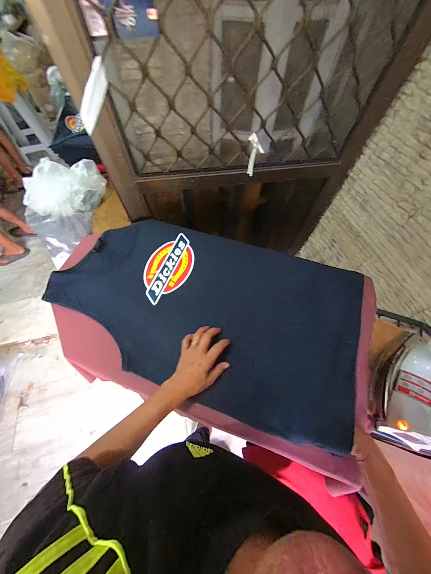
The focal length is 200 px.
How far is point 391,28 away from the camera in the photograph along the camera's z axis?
378 mm

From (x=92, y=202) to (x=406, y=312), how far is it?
1444mm

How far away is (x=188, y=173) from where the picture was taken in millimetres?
586

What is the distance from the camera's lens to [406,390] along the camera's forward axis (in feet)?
1.38

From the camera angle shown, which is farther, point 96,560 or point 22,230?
point 22,230

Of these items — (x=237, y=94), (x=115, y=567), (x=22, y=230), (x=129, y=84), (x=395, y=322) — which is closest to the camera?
(x=115, y=567)

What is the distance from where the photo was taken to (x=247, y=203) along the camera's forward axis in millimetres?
779

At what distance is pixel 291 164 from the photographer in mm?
604

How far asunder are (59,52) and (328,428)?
79.3 cm

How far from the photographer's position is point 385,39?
1.279 ft

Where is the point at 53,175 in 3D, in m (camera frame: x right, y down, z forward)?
(-0.757, -0.522, 0.952)

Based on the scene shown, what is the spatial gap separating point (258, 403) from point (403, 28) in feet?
2.49

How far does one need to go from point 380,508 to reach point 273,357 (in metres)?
0.26

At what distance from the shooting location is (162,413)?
1.248 ft

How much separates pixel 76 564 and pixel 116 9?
627mm

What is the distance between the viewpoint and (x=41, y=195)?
3.189 feet

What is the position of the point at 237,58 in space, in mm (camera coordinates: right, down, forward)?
(40, -426, 381)

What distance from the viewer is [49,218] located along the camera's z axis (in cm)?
107.8

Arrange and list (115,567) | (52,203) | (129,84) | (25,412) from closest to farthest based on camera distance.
1. (115,567)
2. (129,84)
3. (52,203)
4. (25,412)

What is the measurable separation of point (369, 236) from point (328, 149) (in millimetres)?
286

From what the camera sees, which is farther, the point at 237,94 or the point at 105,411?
the point at 105,411

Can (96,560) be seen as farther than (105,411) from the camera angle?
No

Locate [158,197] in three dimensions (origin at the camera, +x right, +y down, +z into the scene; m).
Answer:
(-0.186, -0.293, 0.668)
